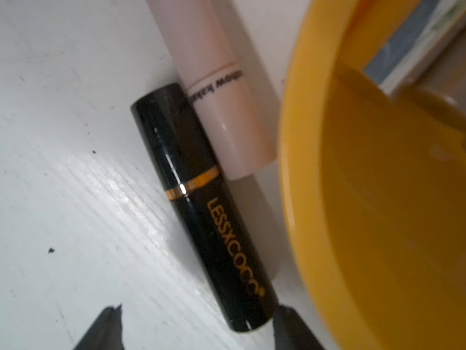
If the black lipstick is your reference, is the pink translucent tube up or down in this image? up
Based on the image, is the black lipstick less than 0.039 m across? yes
